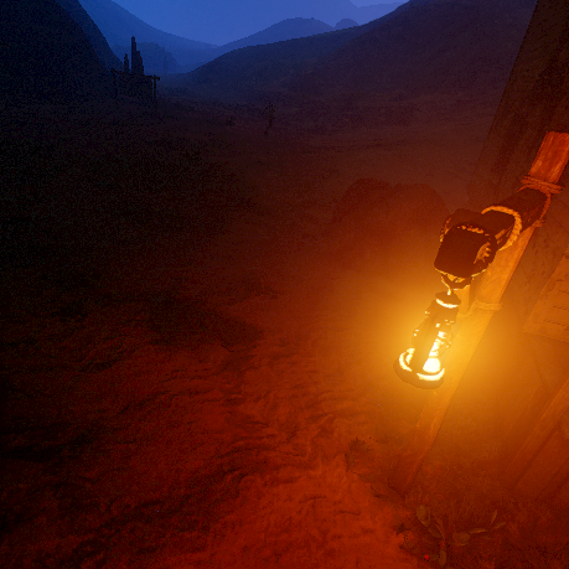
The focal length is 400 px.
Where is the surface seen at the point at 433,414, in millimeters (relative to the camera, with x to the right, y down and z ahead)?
(1299, 1148, 3409)

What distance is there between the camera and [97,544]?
308cm

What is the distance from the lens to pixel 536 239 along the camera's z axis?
19.4ft

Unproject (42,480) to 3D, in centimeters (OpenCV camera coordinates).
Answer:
(-229, 185, 352)

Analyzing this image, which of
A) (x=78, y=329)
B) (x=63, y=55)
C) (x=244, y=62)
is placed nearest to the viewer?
(x=78, y=329)

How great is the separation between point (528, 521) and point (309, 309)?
4.32 metres

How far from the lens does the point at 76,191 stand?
442 inches

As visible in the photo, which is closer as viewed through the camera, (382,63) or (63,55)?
(63,55)

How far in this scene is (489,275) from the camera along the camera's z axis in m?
2.87

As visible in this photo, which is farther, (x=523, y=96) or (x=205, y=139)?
(x=205, y=139)

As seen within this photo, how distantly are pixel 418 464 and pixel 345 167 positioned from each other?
16.4 meters

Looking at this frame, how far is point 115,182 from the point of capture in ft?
40.0

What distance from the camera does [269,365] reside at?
218 inches

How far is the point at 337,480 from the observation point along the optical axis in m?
3.97

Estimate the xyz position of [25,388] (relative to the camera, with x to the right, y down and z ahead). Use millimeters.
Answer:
(-3065, 1237, 4499)

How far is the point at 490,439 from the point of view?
4654 mm

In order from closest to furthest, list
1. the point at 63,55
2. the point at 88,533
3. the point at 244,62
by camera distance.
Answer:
1. the point at 88,533
2. the point at 63,55
3. the point at 244,62

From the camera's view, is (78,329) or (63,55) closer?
(78,329)

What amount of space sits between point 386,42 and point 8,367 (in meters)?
43.6

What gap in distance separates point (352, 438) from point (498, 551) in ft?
5.58

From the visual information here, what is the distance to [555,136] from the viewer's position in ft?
8.07

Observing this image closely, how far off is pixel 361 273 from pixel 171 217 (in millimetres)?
5035

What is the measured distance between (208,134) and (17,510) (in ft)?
72.2
